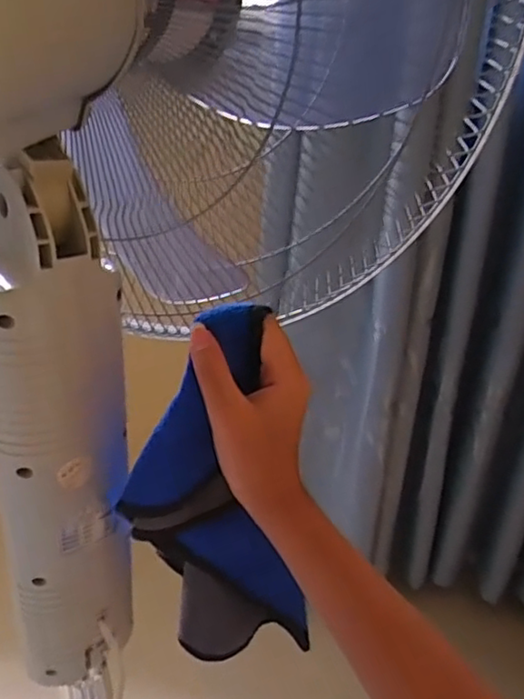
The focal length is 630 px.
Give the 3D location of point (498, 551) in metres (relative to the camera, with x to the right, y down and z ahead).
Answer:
(0.438, 0.375, 1.144)

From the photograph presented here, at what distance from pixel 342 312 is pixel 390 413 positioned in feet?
0.582

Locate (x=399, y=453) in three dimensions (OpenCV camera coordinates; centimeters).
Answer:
(23.2, 17.6, 105.2)

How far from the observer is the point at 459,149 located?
40.1 cm

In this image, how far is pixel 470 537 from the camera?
3.787 feet

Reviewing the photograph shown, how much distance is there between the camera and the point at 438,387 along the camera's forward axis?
1036 millimetres

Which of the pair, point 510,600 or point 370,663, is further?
point 510,600

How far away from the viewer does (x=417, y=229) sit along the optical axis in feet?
1.374

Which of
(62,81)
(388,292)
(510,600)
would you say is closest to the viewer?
(62,81)

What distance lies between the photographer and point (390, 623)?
347mm

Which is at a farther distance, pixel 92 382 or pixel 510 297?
pixel 510 297

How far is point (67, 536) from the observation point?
1.412ft

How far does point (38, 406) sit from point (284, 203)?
24.2 cm

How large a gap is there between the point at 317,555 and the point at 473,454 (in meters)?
0.811

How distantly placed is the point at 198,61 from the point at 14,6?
183mm

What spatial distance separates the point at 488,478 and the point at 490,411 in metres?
0.139

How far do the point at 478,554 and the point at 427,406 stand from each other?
0.337m

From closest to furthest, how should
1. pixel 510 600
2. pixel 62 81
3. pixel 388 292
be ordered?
pixel 62 81 < pixel 388 292 < pixel 510 600

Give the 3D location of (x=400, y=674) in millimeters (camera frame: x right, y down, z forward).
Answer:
(77, 181, 339)

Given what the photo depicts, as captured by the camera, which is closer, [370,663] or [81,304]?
[370,663]

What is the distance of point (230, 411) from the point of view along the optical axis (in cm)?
34.7

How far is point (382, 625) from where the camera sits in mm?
348

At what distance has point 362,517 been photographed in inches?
40.96
